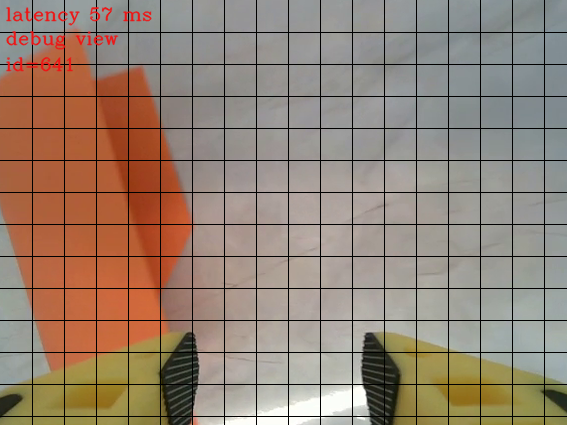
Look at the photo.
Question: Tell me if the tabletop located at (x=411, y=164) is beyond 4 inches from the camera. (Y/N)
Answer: Y

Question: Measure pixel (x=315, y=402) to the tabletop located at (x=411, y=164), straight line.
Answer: The distance is about 6 inches.

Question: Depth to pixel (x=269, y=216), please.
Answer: Roughly 9 inches from the viewpoint.

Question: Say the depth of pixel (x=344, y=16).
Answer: Maybe 9 inches.

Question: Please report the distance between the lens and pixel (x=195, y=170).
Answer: The camera is 9 inches from pixel (x=195, y=170).

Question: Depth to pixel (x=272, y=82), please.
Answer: 9 inches.

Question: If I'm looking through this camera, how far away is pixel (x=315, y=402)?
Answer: The camera is 9 inches from pixel (x=315, y=402).

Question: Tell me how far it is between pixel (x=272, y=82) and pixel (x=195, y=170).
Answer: Roughly 3 inches in a straight line.

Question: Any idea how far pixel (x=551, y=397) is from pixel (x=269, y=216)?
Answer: Straight line: 7 inches.

